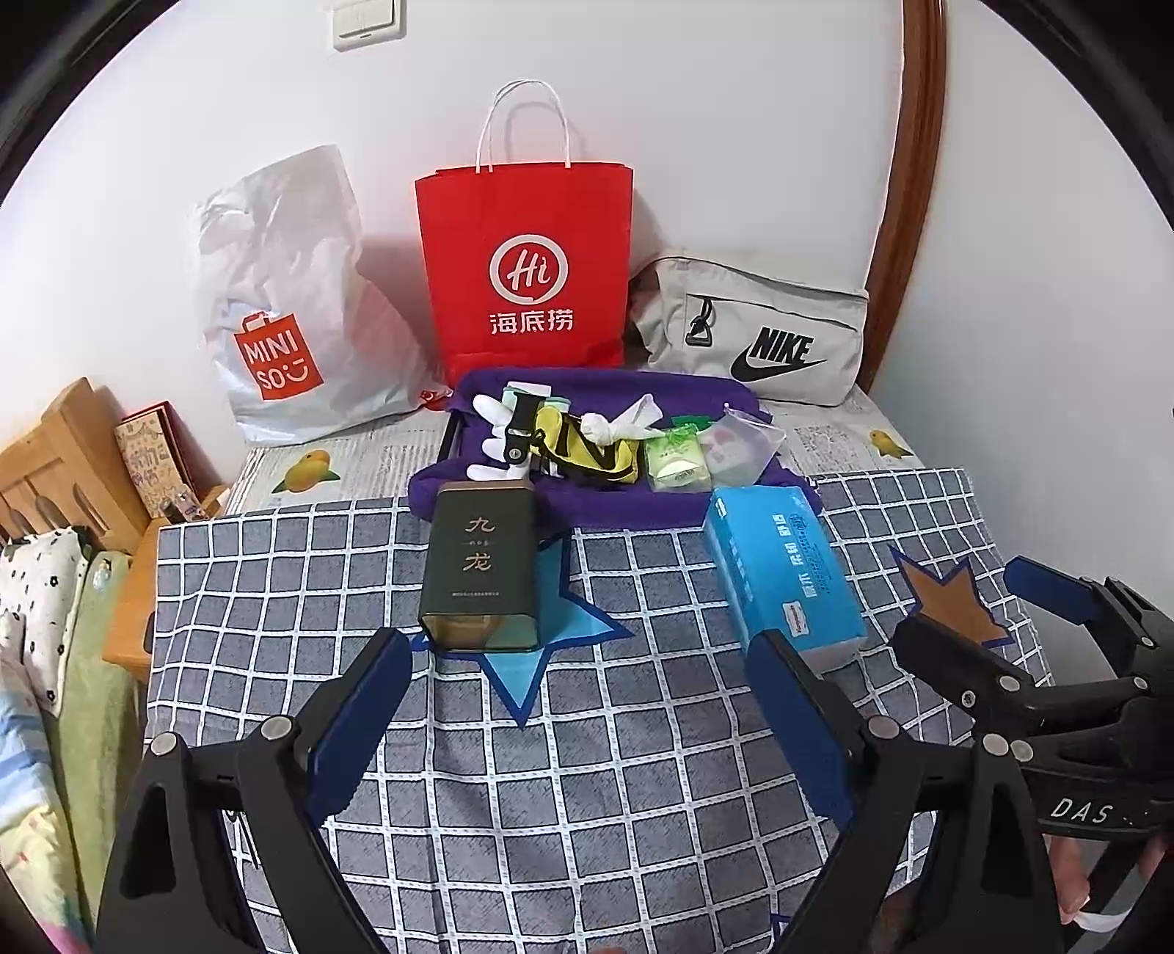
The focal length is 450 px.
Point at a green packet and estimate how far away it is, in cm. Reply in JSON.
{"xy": [676, 459], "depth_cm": 41.4}
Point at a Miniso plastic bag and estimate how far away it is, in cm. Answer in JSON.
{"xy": [287, 309], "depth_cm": 33.3}
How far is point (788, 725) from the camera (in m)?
0.086
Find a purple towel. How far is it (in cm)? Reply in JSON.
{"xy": [624, 507], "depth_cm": 38.7}
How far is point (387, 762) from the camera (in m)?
0.255
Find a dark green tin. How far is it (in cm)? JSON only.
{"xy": [481, 569], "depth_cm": 30.0}
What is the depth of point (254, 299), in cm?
31.5
